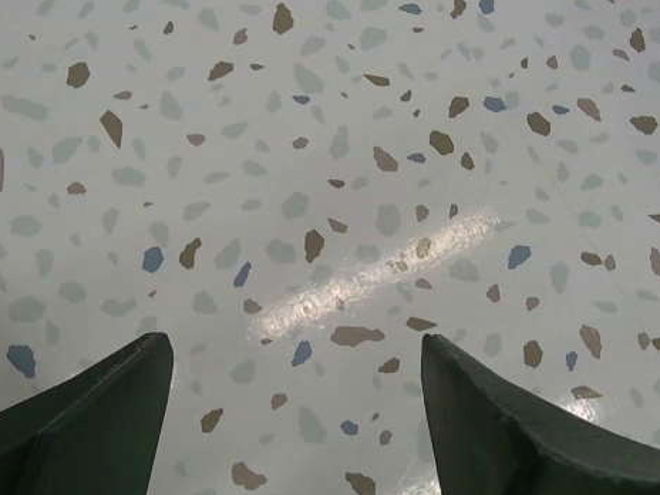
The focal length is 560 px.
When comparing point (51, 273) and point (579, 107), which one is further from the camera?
point (579, 107)

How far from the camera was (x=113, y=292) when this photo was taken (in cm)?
31.7

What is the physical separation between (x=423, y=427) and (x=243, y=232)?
15.4 centimetres

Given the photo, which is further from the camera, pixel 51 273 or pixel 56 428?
pixel 51 273

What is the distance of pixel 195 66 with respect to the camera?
0.36m

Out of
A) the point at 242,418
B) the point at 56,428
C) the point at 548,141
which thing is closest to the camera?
the point at 56,428

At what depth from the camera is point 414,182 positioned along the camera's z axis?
1.164 feet

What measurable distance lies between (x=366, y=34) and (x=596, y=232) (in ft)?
0.66

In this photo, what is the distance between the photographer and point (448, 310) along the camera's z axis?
0.33 metres

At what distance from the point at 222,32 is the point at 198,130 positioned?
0.246 ft

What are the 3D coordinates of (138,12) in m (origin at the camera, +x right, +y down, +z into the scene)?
(-0.129, -0.159, 0.372)

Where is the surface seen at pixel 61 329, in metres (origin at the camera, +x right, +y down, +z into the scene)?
(-0.151, 0.046, 0.309)

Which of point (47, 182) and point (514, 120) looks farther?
point (514, 120)

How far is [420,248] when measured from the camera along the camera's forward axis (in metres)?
0.34

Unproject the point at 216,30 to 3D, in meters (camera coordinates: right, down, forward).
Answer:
(-0.076, -0.146, 0.373)

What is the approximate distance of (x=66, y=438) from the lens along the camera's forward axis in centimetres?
8.5

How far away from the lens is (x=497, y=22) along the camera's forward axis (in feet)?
1.30

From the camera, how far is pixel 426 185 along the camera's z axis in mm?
355

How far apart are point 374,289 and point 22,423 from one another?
0.26m

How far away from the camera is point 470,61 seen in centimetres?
38.5

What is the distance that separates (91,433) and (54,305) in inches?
9.70

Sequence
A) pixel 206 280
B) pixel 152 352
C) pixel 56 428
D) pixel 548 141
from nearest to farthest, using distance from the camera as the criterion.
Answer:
pixel 56 428
pixel 152 352
pixel 206 280
pixel 548 141

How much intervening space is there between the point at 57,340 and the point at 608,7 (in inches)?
17.25
